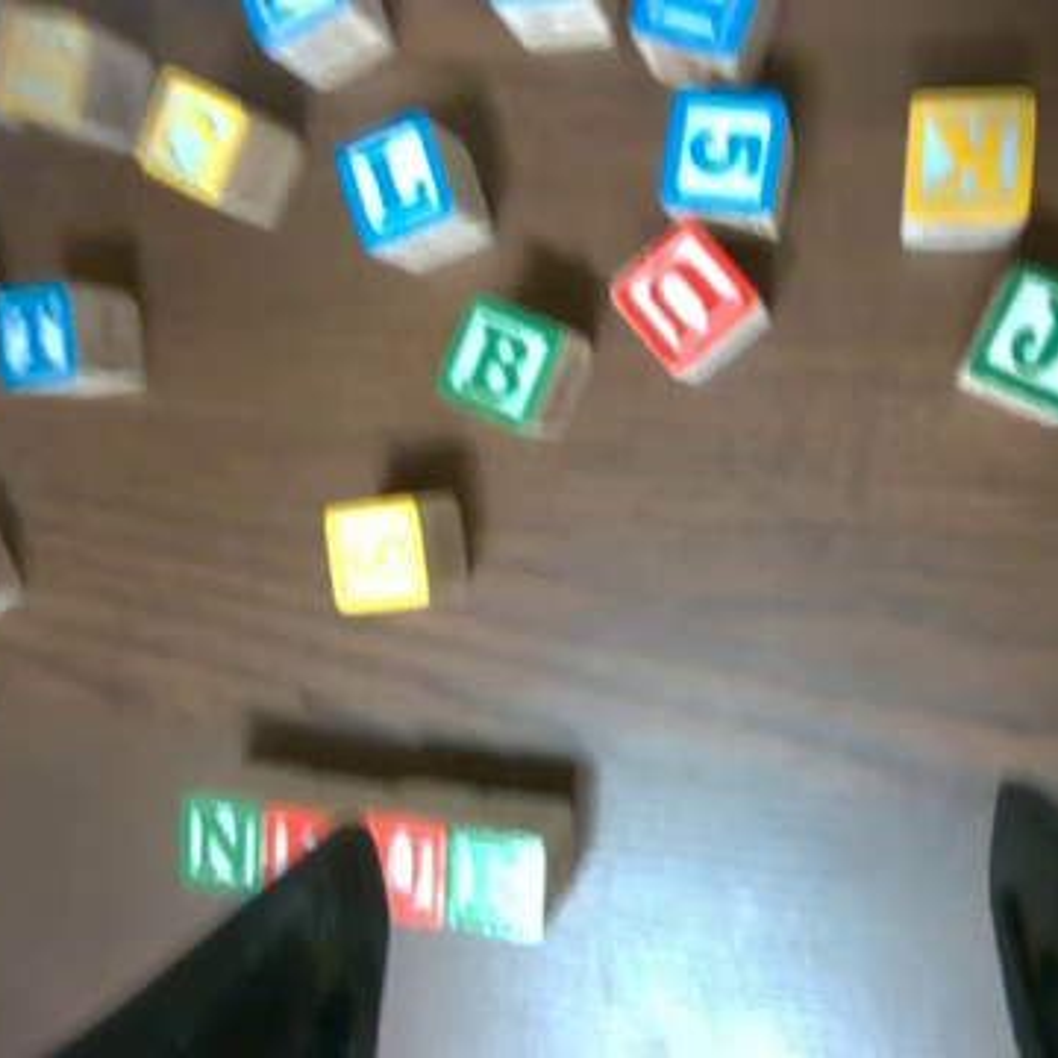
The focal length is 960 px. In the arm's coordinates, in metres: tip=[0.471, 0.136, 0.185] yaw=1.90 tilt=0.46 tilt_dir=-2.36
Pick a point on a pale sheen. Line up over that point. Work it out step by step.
Pale sheen: at (724, 853)
Spot straight below the gripper: (795, 630)
Offset right in the image ≈ -0.022 m
Offset up in the image ≈ -0.070 m
Image right, in the arm's axes = (cos(yaw), sin(yaw)) = (cos(1.90), sin(1.90)) = (-0.323, 0.946)
Image up, in the arm's axes = (-sin(yaw), cos(yaw)) = (-0.946, -0.323)
Move = offset right × image right + offset up × image up = -0.022 × (-0.323, 0.946) + (-0.070) × (-0.946, -0.323) = (0.073, 0.002) m
Target = tip + move = (0.471, 0.136) + (0.073, 0.002) = (0.544, 0.138) m
Length of the move = √(0.073² + 0.002²) = 0.073 m
Already lined up (within 0.02 m)? 0.073 ≥ 0.02, so no
